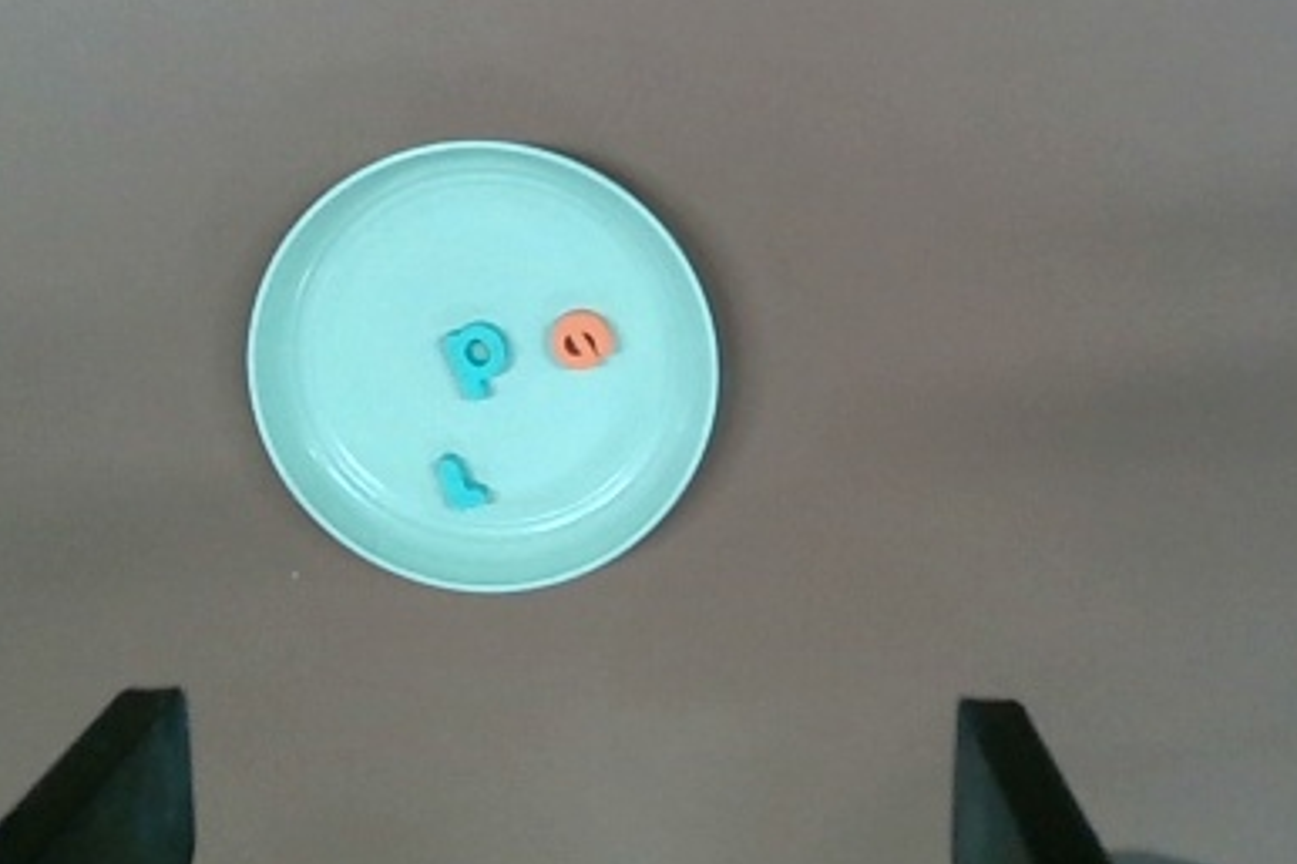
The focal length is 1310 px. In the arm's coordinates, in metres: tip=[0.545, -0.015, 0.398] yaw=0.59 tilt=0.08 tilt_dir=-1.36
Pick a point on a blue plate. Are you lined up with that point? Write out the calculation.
Blue plate: pixel (485, 358)
Where the gripper would land: (662, 222)
Gap right in the picture: about -0.079 m
Gap up in the picture: about -0.062 m
Picture right, in the arm's axes = (cos(yaw), sin(yaw)) = (cos(0.59), sin(0.59)) = (0.831, 0.556)
Picture up, in the arm's axes = (-sin(yaw), cos(yaw)) = (-0.556, 0.831)
Move = gap right * picture right + gap up * picture up = -0.079 * (0.831, 0.556) + (-0.062) * (-0.556, 0.831) = (-0.031, -0.095) m
Goal = tip + move = (0.545, -0.015) + (-0.031, -0.095) = (0.514, -0.110) m
Length of the move = sqrt((-0.031)^2 + (-0.095)^2) = 0.100 m
Lined up (within 0.02 m)? 0.100 >= 0.02, so no
